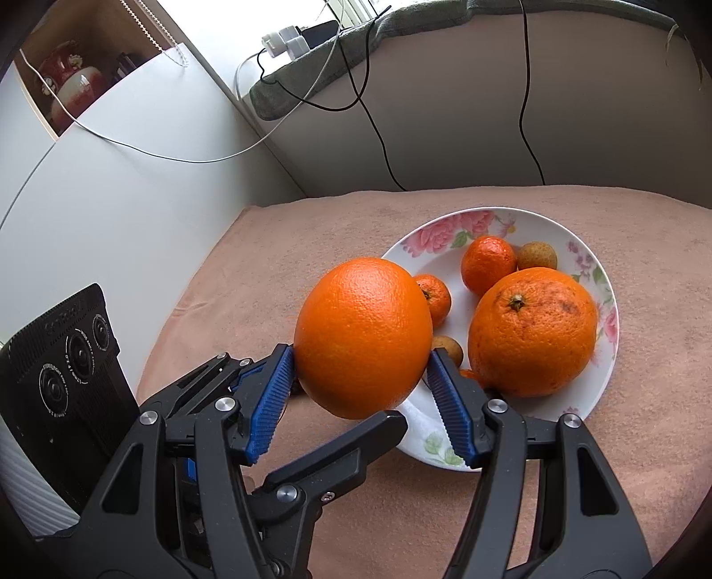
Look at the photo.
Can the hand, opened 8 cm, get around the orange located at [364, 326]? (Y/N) Y
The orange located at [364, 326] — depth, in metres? The depth is 0.099 m.
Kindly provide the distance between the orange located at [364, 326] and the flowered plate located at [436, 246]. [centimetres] It's about 12.9 cm.
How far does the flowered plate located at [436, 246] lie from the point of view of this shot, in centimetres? About 20.5 cm from the camera.
